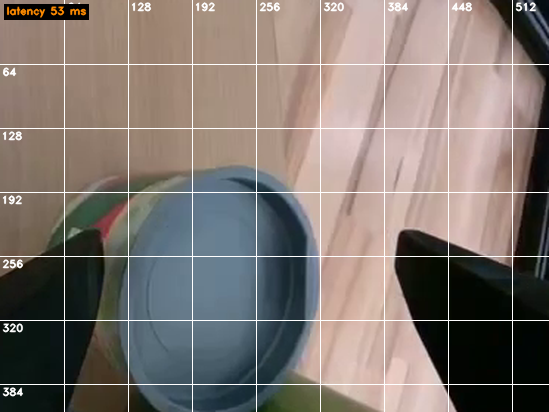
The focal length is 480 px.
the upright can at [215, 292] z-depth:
0.133 m
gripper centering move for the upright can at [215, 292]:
Left by 0.010 m, then down by 0.024 m
